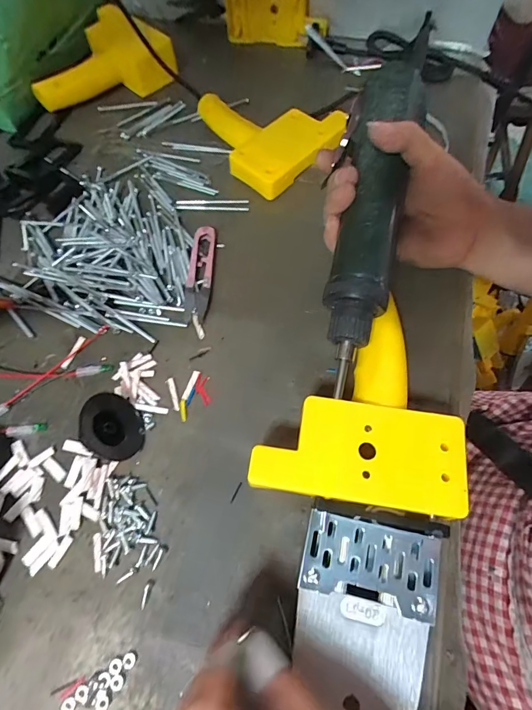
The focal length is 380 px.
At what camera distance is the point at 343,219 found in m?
0.265

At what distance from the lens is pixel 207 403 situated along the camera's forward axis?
0.291 metres

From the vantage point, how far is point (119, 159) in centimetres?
41.1

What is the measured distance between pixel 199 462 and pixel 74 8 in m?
0.528

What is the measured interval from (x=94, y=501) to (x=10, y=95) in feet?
1.486

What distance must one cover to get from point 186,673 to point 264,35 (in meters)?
0.701

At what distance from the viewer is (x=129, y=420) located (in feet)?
0.923

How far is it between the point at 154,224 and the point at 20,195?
0.156 m

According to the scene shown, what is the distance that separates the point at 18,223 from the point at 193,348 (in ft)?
0.765

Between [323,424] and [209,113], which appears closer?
[323,424]

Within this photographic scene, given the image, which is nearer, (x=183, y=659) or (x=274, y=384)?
(x=183, y=659)

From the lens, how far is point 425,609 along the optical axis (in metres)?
0.210

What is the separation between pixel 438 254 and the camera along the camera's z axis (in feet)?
0.899

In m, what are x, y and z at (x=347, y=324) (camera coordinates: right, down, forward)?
(0.052, -0.020, 0.244)

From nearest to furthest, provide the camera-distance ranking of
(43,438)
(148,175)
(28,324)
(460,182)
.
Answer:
(460,182) → (43,438) → (28,324) → (148,175)

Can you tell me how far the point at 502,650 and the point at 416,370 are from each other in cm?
19.5

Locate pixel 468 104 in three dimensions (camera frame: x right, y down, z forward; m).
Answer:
(0.224, -0.277, 0.423)

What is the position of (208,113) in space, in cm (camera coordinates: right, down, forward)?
(-6.2, -26.3, 41.5)

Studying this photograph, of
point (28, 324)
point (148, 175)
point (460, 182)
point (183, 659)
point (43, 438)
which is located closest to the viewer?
point (183, 659)

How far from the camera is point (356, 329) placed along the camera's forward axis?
24.4 cm

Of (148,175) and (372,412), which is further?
(148,175)

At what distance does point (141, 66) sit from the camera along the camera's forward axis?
44.2 cm

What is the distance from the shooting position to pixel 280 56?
1.642 ft
